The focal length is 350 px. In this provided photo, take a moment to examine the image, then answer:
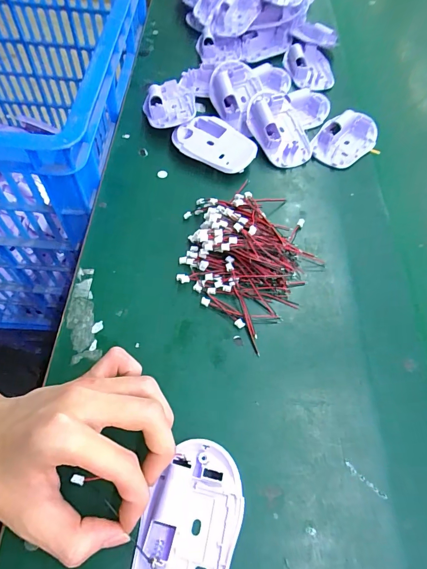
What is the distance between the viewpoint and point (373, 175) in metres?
0.387

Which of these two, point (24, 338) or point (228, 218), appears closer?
point (228, 218)

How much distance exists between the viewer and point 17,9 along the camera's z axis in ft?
1.880

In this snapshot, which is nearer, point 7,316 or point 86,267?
point 86,267

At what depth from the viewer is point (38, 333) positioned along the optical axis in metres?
0.623

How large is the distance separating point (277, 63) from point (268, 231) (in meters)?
0.311

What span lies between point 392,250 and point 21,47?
0.716 meters

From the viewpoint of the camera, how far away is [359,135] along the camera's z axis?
411mm

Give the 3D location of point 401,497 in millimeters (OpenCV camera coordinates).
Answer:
(127, 144, 236)

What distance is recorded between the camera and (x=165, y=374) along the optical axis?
27.1 cm

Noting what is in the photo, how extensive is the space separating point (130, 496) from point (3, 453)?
0.074 metres

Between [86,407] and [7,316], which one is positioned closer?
[86,407]

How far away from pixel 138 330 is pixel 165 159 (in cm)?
19.8

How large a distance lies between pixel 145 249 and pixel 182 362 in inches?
4.63

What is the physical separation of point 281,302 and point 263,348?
1.82 inches

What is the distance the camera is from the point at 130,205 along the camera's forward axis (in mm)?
362

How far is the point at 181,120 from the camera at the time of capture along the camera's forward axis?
0.394 m

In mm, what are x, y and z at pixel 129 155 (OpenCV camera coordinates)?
(-94, -145, 394)

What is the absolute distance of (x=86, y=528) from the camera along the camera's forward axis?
19.5 centimetres

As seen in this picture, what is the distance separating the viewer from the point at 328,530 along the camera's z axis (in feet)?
0.739

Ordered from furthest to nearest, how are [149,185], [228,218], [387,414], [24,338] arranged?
[24,338] → [149,185] → [228,218] → [387,414]

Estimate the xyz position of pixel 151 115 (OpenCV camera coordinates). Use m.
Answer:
(-0.072, -0.197, 0.406)

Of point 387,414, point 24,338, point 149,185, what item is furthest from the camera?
point 24,338
